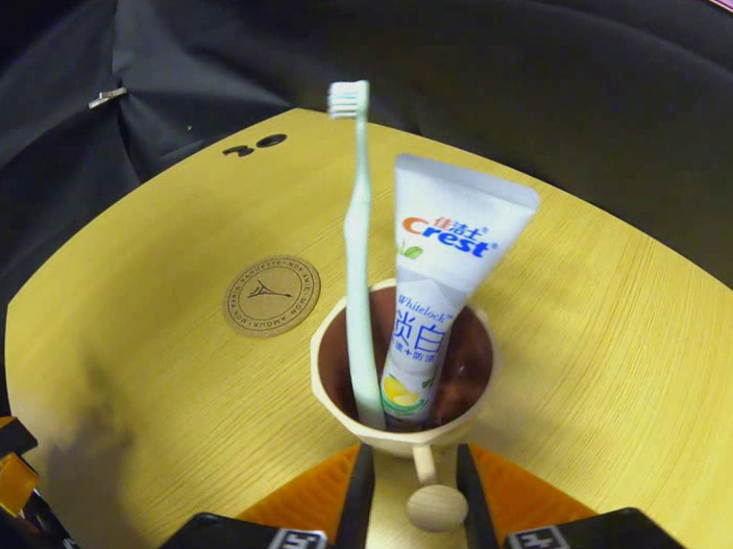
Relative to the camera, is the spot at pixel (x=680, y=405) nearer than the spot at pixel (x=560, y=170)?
Yes.
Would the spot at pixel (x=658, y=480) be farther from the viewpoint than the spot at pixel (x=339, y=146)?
No.
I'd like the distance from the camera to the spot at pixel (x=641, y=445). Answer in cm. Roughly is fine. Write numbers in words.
Fourteen centimetres.
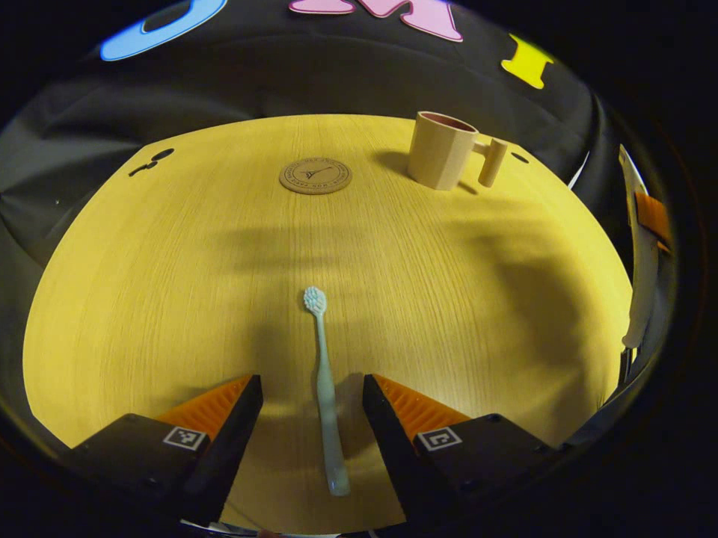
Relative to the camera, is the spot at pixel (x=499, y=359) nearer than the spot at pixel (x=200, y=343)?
No.
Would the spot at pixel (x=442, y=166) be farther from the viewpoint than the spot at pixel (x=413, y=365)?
Yes.
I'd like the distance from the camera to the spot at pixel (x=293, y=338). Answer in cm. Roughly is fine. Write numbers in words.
Seventeen centimetres.
